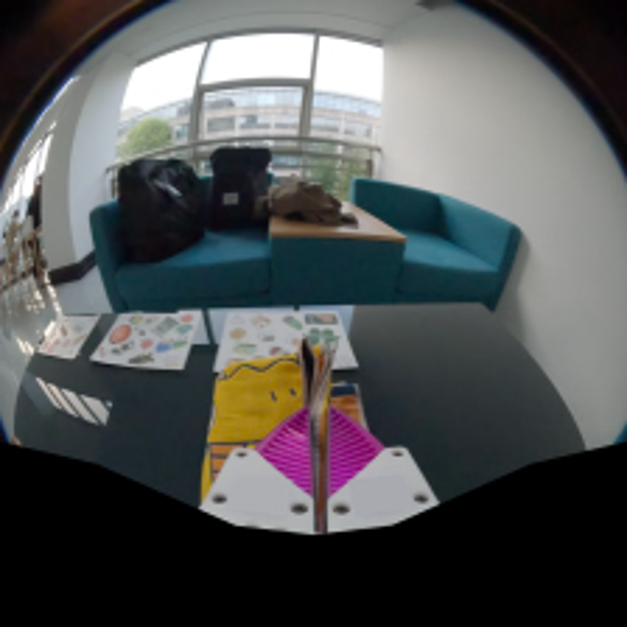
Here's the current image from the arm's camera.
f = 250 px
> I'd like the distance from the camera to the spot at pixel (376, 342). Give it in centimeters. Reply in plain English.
That's 41 centimetres.
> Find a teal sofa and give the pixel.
(421, 239)
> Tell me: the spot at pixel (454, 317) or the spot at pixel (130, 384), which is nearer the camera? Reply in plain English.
The spot at pixel (130, 384) is the nearer one.
